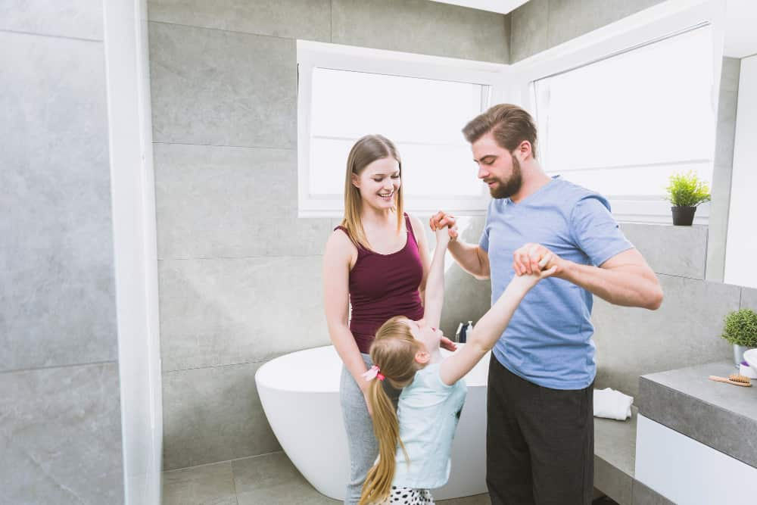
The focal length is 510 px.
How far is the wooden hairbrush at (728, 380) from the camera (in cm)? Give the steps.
Edges: (709, 376), (751, 384)
Actual size across the line of sight ≈ 15.4 cm
Size in the image = √((751 − 709)² + (384 − 376)²) = 43 px
Depth = focal length × actual size / size in the image = 510 × 15.4 / 43 = 182.7 cm
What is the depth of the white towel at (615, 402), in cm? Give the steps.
Edges: (593, 403), (633, 403)
Actual size across the line of sight ≈ 19.8 cm
Size in the image = 633 − 593 = 40 px
Depth = focal length × actual size / size in the image = 510 × 19.8 / 40 = 252.4 cm
